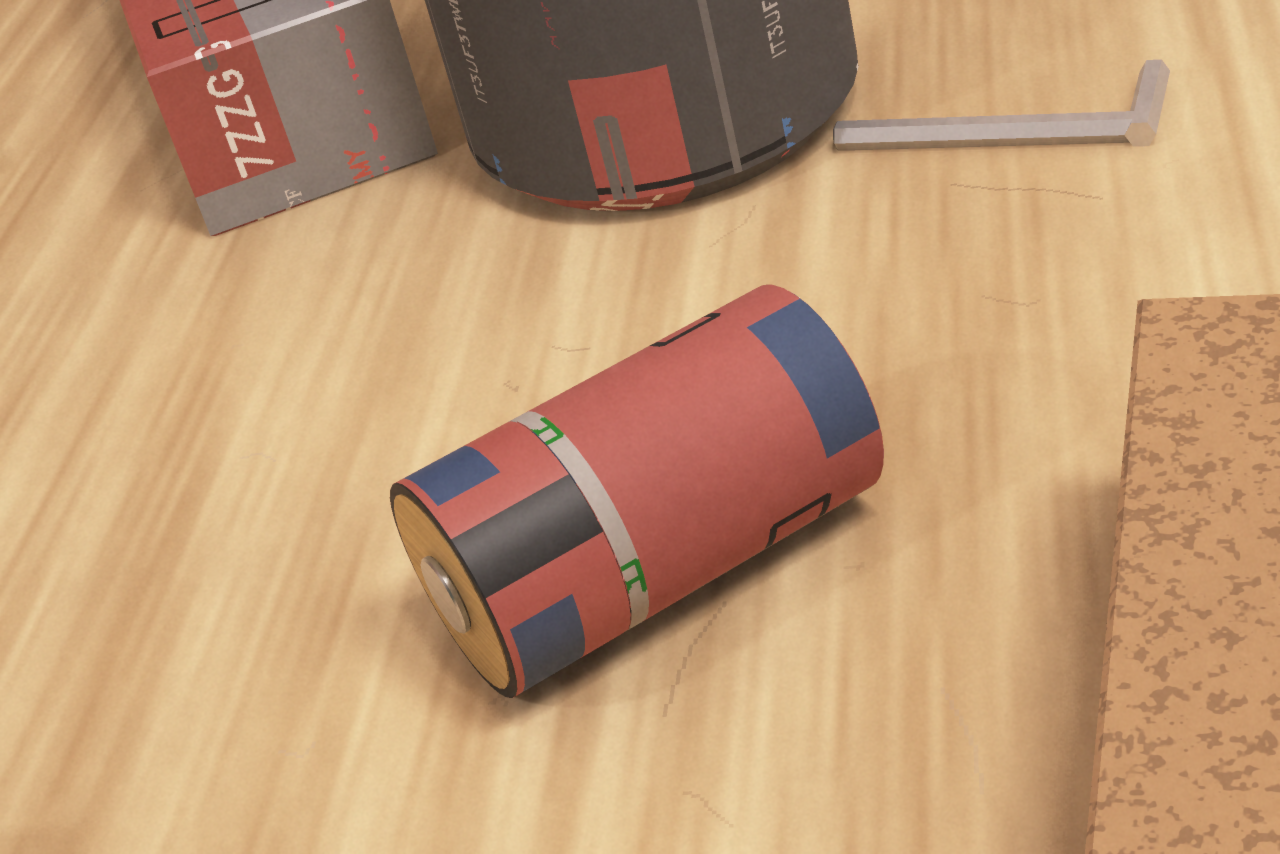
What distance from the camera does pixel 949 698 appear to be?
262mm

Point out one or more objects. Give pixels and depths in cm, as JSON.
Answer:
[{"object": "battery", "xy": [638, 486], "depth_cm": 26.7}]

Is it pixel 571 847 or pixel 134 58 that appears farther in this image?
pixel 134 58

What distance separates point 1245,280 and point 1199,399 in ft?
0.281

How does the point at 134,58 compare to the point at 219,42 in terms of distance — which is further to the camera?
the point at 134,58

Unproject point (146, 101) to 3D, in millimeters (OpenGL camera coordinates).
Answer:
(-111, 73, -460)

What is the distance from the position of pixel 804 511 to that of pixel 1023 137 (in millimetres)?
113

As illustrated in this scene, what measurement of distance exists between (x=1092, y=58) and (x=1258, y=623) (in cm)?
19.7

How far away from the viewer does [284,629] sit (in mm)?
302

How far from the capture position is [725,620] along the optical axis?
28.3cm

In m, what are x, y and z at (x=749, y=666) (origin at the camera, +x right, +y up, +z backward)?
(0.015, -0.032, -0.275)

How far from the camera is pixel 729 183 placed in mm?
372

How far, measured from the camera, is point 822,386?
0.905 ft

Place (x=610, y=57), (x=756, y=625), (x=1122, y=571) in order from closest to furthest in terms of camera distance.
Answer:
1. (x=1122, y=571)
2. (x=756, y=625)
3. (x=610, y=57)

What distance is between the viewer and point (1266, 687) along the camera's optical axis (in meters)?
0.203

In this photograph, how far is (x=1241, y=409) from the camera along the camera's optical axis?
0.238 m

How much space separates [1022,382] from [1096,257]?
0.112 feet

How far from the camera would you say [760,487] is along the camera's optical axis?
27.3 cm
